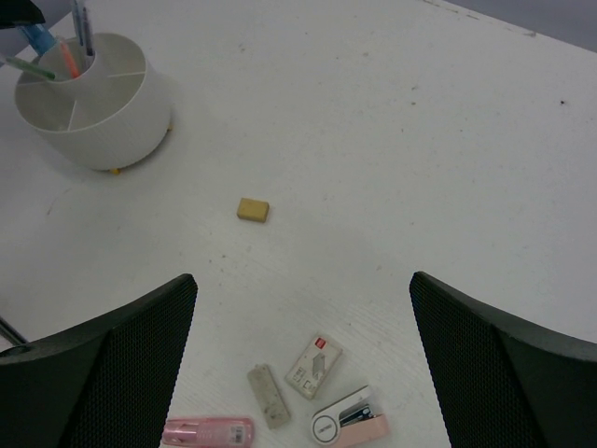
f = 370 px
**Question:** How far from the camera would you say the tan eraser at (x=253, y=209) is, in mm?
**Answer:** Approximately 416 millimeters.

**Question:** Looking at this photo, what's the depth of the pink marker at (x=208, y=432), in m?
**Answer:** Approximately 0.330 meters.

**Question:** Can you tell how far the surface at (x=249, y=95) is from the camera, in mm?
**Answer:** Approximately 501 millimeters.

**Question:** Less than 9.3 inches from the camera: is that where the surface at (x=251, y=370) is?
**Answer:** No.

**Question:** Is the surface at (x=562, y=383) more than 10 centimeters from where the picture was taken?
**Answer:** No.

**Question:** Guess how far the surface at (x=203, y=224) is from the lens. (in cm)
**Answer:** Approximately 42.5 centimeters.

